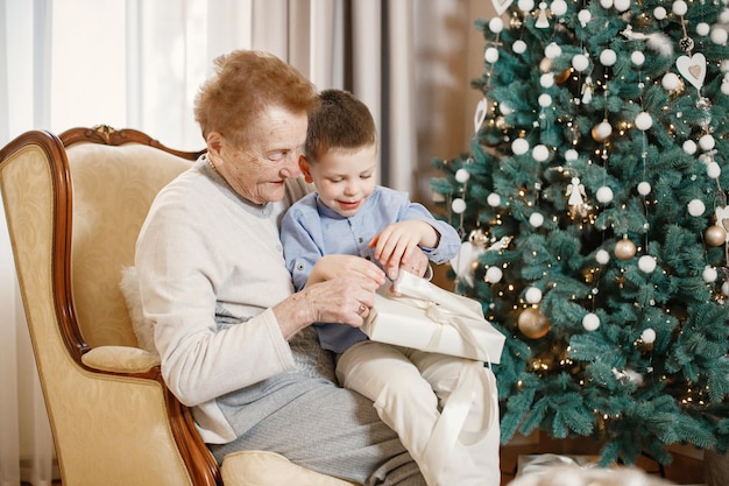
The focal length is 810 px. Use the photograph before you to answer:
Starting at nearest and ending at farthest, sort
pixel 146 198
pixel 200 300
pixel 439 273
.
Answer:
pixel 200 300 < pixel 146 198 < pixel 439 273

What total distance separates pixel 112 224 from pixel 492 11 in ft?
6.83

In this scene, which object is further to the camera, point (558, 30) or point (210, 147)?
point (558, 30)

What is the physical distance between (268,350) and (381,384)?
24 centimetres

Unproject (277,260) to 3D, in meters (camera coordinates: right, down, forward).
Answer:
(-0.20, 0.04, 1.83)

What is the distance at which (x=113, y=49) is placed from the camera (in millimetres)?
2977

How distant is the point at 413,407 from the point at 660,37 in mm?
1677

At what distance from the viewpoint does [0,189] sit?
6.17ft

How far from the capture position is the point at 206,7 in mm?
3057

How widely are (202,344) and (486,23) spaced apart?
69.6 inches

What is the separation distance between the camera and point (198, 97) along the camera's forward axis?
1.75 meters

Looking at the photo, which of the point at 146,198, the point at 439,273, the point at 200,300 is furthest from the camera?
the point at 439,273

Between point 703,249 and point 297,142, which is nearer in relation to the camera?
point 297,142

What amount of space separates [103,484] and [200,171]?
0.71 m

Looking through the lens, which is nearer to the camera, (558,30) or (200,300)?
(200,300)

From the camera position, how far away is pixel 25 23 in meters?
2.80

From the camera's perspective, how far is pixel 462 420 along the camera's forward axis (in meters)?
1.55

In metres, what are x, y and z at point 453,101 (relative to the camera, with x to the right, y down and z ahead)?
(0.38, -0.61, 3.50)

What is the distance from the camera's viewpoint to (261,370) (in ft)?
5.05

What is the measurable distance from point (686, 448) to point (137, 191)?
2440 millimetres

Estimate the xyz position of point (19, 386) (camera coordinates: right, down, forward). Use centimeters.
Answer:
(-123, 51, 289)

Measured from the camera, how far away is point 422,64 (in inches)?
136

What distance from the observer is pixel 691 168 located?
101 inches
